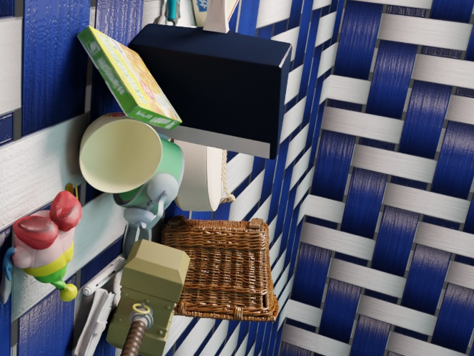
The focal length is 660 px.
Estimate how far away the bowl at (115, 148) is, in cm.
93.5
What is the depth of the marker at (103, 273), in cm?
109.6
